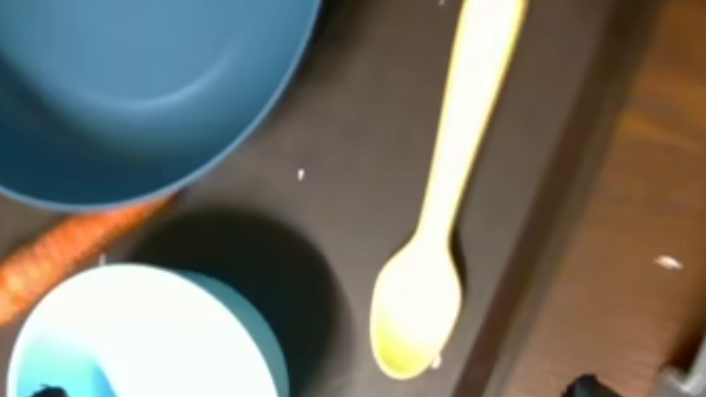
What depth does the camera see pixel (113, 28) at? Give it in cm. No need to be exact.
Somewhere near 30 cm.

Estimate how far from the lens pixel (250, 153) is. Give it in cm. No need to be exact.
29 cm from the camera.

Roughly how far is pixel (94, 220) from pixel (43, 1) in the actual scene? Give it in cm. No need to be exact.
Looks like 11 cm.

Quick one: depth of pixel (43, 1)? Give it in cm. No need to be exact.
That's 31 cm.

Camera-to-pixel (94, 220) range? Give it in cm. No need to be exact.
It's about 30 cm away.

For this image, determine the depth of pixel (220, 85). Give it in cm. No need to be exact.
Somewhere near 29 cm.

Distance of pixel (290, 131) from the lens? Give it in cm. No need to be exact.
Roughly 29 cm from the viewpoint.

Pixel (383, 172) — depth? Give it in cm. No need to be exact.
The camera is 28 cm from pixel (383, 172).

